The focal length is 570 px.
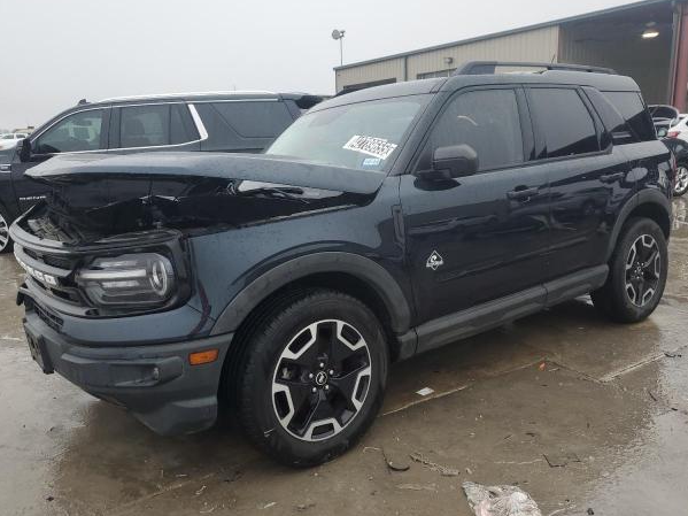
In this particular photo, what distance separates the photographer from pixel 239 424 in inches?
98.8

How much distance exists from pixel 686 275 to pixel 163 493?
18.2 ft

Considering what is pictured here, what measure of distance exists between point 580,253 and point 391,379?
1531mm

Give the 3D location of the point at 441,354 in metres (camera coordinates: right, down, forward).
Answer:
(0.68, 0.67, 3.98)

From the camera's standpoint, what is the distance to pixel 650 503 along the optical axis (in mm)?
2336

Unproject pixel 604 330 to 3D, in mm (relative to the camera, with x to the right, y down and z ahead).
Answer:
(1984, 551, 4335)

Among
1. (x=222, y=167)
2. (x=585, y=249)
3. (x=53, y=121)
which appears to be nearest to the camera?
(x=222, y=167)

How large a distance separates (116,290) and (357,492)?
1331 mm

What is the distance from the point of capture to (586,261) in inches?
154

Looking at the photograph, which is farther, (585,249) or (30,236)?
(585,249)

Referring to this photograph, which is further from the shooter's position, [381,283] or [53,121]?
[53,121]

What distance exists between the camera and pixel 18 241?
9.11ft

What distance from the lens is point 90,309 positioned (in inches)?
91.3

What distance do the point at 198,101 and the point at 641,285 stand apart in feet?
17.0

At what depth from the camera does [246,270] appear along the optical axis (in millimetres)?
2367

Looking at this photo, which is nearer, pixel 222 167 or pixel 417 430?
pixel 222 167

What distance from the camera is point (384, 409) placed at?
3.21m

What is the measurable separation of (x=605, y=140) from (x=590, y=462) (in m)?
2.38

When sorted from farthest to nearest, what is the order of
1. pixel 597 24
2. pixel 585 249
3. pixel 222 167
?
pixel 597 24
pixel 585 249
pixel 222 167

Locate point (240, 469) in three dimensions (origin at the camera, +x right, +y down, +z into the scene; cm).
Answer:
(-49, 100, 271)

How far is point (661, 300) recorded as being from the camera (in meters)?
5.00

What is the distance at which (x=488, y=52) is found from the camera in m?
23.2

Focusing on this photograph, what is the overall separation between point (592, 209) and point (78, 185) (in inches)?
123
